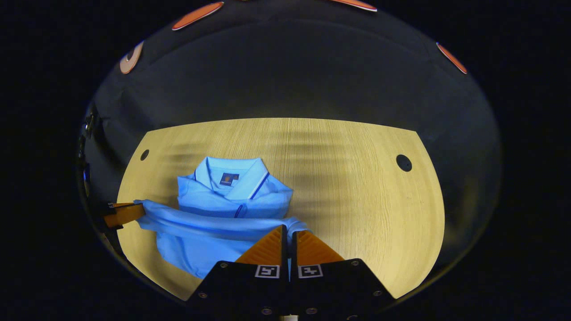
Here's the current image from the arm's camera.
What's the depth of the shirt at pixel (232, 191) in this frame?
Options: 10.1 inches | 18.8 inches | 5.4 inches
10.1 inches
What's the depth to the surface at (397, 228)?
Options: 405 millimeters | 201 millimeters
201 millimeters
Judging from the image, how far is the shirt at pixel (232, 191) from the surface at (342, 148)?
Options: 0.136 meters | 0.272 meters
0.272 meters
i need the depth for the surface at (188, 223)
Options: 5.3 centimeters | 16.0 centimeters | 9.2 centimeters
16.0 centimeters
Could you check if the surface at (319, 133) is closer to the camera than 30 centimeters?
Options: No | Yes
No
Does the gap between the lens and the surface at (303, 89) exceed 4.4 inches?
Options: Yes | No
Yes
